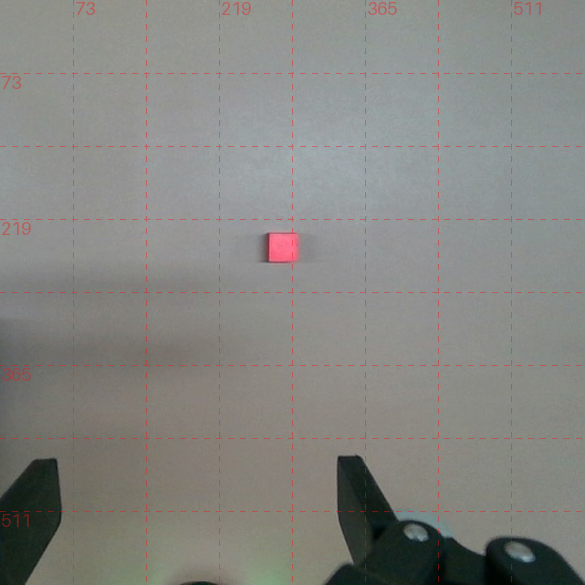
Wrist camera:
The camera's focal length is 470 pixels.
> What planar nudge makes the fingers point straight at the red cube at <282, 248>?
3.1 inches right, 2.7 inches up
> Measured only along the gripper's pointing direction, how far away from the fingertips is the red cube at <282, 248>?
16.9 inches
